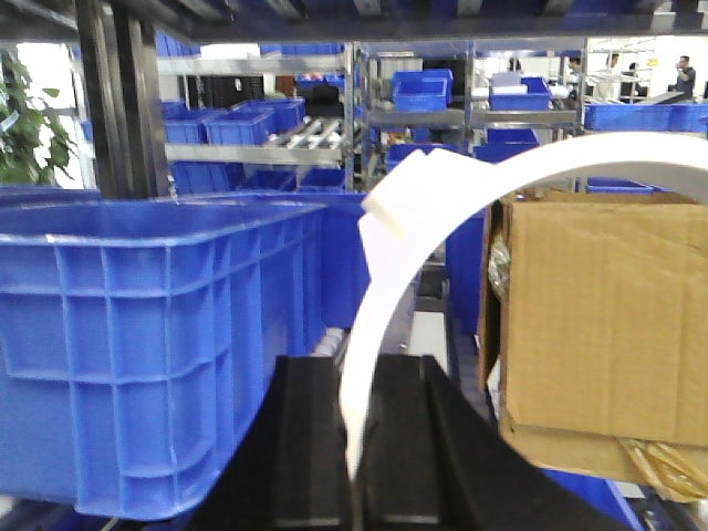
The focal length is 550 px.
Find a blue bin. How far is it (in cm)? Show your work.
Pixel: (241, 126)
Edge pixels: (206, 127), (268, 127)
Size in the image = 268 - 206 = 62 px
Actual size ≈ 31.3 cm
Distance = focal length · actual size / size in the image = 550 · 31.3 / 62 = 277.7 cm
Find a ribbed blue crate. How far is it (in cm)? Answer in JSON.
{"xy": [168, 303], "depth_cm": 31.2}
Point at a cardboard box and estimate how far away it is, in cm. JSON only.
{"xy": [599, 331], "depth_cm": 37.7}
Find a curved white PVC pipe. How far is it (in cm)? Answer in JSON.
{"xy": [431, 193], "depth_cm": 11.4}
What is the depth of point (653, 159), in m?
0.102
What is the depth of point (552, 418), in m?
0.391
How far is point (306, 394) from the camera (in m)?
0.098
